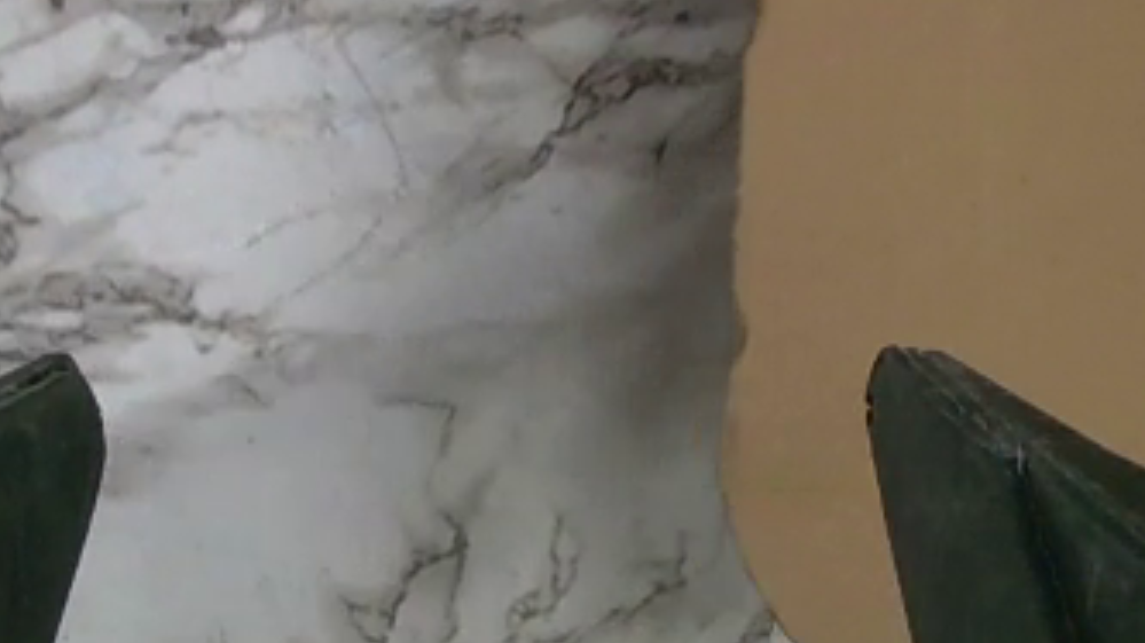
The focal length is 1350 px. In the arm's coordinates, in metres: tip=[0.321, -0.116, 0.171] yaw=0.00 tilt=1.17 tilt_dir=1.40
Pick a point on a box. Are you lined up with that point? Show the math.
Box: at (1122, 128)
Where the gripper would land if lowered vertically: (245, 475)
Gap right in the picture ≈ 0.150 m
Gap up in the picture ≈ 0.063 m
Picture right, in the arm's axes = (cos(yaw), sin(yaw)) = (cos(0.00), sin(0.00)) = (1.000, 0.000)
Picture up, in the arm's axes = (-sin(yaw), cos(yaw)) = (0.000, 1.000)
Move = gap right × picture right + gap up × picture up = 0.150 × (1.000, 0.000) + 0.063 × (0.000, 1.000) = (0.150, 0.063) m
Target = tip + move = (0.321, -0.116) + (0.150, 0.063) = (0.471, -0.053) m
Distance to move = √(0.150² + 0.063²) = 0.163 m
Lined up (within 0.02 m)? 0.163 ≥ 0.02, so no
